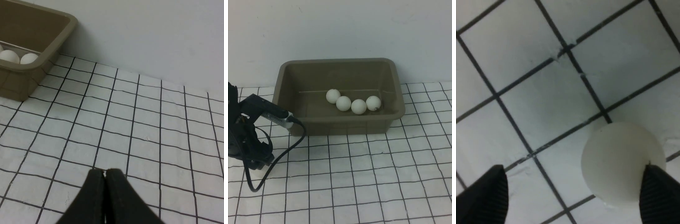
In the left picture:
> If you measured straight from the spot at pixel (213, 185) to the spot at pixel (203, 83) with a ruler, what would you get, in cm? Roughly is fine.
25 centimetres
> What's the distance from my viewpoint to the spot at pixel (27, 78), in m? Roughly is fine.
0.43 metres
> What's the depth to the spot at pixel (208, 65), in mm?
567 millimetres
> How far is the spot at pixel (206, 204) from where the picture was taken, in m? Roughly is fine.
0.39 metres
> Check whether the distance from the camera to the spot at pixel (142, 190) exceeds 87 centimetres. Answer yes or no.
no
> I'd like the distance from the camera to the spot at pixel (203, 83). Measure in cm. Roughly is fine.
59 centimetres
